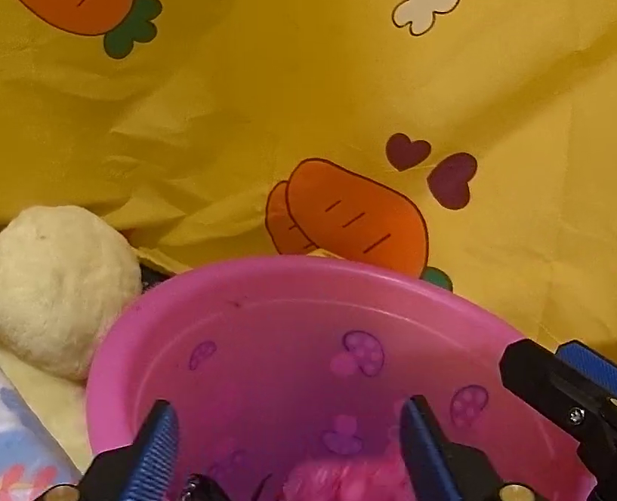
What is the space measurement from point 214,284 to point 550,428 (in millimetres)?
203

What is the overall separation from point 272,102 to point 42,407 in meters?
0.333

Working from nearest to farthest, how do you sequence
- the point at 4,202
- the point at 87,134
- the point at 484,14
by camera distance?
the point at 484,14
the point at 4,202
the point at 87,134

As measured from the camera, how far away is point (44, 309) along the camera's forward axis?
0.275 m

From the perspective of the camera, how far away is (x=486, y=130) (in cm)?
33.9

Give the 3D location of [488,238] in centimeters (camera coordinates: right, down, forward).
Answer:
(15.2, -1.2, 37.1)

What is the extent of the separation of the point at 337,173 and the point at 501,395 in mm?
223

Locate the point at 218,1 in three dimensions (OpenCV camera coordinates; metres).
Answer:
(-0.085, -0.249, 0.403)

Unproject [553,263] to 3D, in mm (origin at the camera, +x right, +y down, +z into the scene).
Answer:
(203, 7, 343)

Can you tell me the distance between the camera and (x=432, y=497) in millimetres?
82

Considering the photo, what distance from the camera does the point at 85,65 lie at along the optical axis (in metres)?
0.364

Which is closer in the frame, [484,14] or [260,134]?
[484,14]

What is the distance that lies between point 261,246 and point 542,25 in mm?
327

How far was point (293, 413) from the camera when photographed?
0.321 meters

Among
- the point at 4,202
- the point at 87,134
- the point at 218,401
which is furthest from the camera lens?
the point at 87,134

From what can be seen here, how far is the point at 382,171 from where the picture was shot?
378mm

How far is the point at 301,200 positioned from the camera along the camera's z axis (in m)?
0.409

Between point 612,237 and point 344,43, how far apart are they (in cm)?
27.3

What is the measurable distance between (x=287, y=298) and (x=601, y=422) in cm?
21.1

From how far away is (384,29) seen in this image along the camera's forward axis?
1.142ft

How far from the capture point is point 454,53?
31.9 cm

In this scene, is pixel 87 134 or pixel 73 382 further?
pixel 87 134
